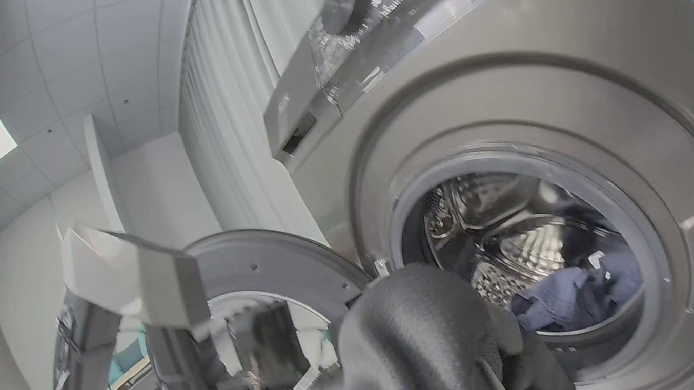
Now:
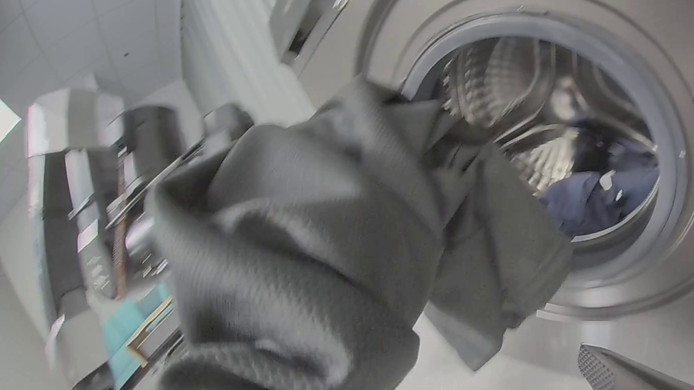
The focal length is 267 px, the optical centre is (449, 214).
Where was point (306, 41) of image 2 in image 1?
[300, 143]
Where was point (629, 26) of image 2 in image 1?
[618, 164]
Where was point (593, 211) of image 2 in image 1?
[584, 304]
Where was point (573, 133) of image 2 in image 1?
[560, 221]
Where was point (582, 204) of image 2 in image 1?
[572, 302]
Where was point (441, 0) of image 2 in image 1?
[433, 128]
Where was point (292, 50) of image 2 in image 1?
[286, 150]
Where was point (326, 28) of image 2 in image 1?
[320, 138]
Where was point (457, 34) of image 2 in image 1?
[449, 165]
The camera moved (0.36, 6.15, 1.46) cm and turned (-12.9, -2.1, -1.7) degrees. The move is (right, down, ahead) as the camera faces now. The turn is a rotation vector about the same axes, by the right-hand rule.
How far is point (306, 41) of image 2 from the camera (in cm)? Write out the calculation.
In image 1: (300, 143)
Lens distortion: too large to triangulate
Depth by eye: about 30.2 cm
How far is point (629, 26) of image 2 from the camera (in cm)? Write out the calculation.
In image 1: (618, 164)
Lens distortion: too large to triangulate
Depth by eye: about 13.8 cm
